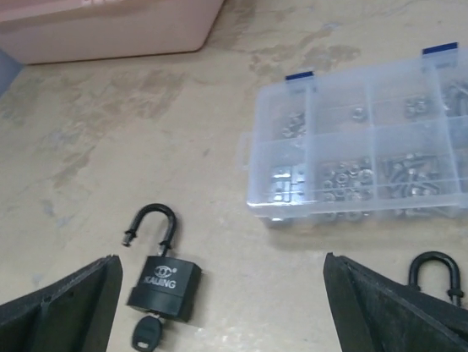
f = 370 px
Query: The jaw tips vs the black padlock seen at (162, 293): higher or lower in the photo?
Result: higher
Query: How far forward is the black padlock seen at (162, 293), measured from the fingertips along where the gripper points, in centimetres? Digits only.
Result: 6.7
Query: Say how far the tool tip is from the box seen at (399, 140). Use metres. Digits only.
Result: 0.194
